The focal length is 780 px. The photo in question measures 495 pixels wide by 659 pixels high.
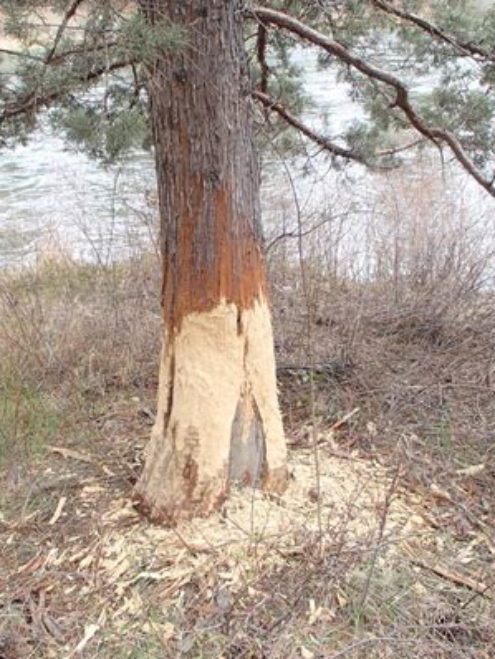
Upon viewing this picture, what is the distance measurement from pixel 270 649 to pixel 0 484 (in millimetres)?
1573

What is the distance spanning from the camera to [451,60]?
13.4 feet

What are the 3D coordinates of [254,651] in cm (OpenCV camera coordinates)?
(2, 97, 242)

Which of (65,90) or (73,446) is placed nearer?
(65,90)

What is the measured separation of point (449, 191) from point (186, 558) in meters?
5.12

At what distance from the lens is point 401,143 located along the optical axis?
5.50 m

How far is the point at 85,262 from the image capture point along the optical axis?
6935mm

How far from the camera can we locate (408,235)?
18.6 feet

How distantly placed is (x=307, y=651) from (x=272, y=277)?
348 cm

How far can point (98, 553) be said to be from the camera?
2.93 meters

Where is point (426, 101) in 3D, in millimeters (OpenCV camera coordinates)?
(1012, -1290, 4354)

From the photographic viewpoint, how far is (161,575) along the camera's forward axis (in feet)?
9.12

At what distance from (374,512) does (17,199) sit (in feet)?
27.1

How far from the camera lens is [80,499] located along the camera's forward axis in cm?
329

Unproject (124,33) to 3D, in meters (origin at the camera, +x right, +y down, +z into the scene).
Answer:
(-0.37, -0.89, 2.26)

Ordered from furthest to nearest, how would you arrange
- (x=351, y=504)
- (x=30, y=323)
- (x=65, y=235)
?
(x=65, y=235), (x=30, y=323), (x=351, y=504)

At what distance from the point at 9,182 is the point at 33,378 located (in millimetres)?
7303

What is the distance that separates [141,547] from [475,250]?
338cm

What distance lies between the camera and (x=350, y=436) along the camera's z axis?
372 centimetres

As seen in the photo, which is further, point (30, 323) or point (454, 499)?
point (30, 323)

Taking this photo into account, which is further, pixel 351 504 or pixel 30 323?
pixel 30 323

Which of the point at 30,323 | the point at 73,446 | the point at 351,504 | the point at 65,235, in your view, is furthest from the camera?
the point at 65,235

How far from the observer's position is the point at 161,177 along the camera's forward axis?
280 centimetres
